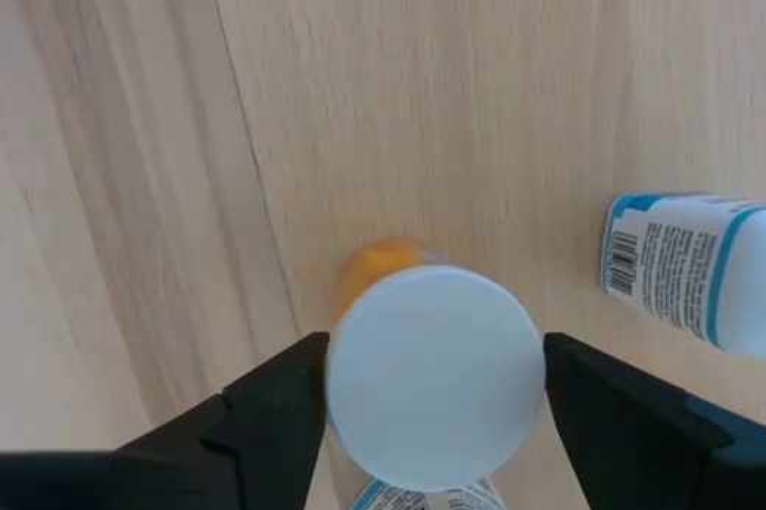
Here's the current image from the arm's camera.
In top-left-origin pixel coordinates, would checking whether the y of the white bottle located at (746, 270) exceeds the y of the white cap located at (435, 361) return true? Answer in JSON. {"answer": "no"}
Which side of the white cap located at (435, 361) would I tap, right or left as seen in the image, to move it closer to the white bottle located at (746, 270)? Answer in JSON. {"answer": "left"}
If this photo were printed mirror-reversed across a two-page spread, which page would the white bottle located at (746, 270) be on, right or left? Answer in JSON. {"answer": "left"}
